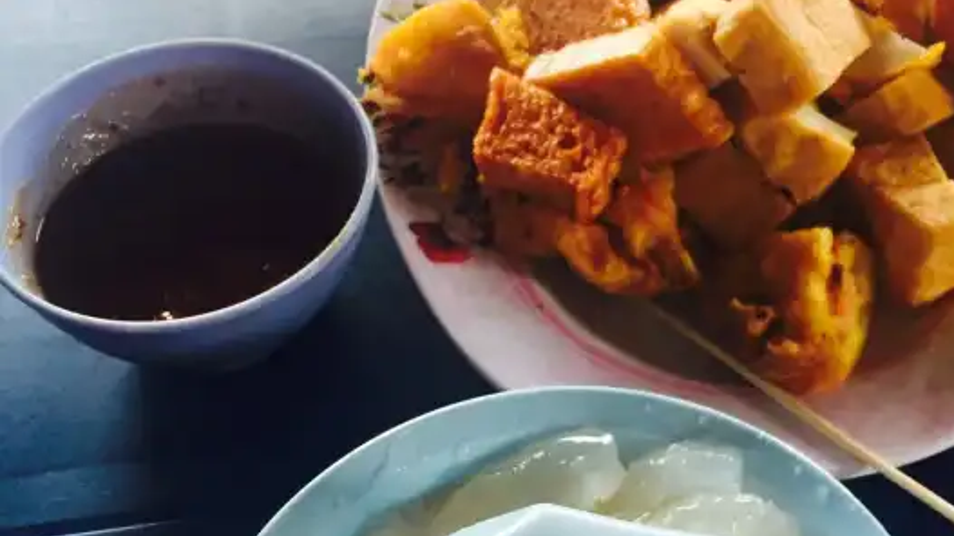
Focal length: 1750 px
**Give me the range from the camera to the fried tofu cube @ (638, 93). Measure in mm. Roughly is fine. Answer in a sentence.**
The camera is 409 millimetres from the fried tofu cube @ (638, 93).

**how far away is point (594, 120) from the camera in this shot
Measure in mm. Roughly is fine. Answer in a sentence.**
I'd say 416 millimetres.

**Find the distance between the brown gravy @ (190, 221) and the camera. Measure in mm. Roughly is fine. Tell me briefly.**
407 millimetres or so.

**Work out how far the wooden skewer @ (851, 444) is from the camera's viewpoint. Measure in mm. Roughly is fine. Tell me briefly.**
About 397 millimetres.

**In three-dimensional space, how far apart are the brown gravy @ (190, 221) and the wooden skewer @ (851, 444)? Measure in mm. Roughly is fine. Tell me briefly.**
Looks like 161 millimetres.

